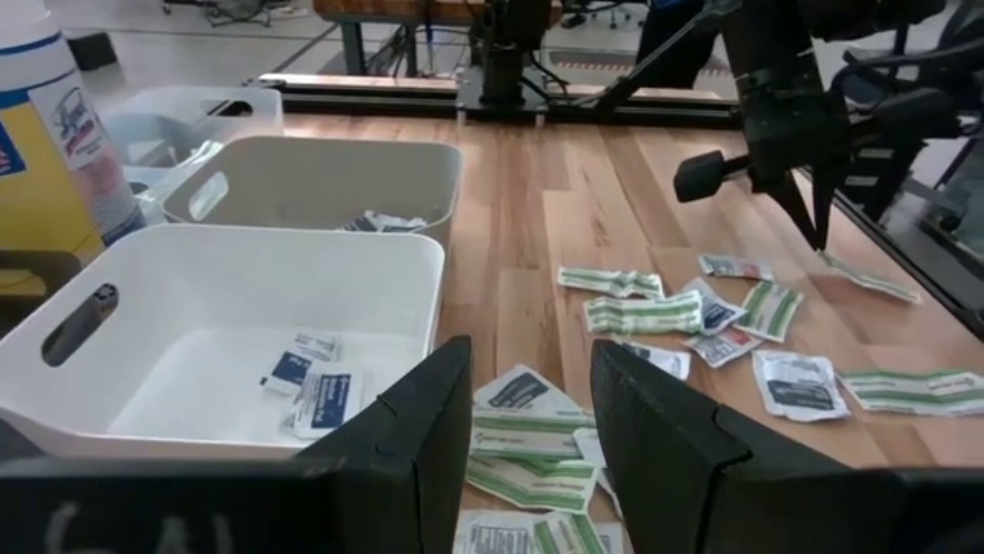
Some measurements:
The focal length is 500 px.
Query: If the image were rotated by four quarter turns, would the small packet @ (794, 376) sit on the left or right?
1) left
2) right
Result: 2
Query: After turning the image 90 degrees counterclockwise, is the small packet @ (794, 376) below or above the dark blue label @ (332, 383)?
1) below
2) above
Result: 2
Query: Would moving the gripper left in the camera's view bring it closer to the dark blue label @ (332, 383)?
1) no
2) yes
Result: 2
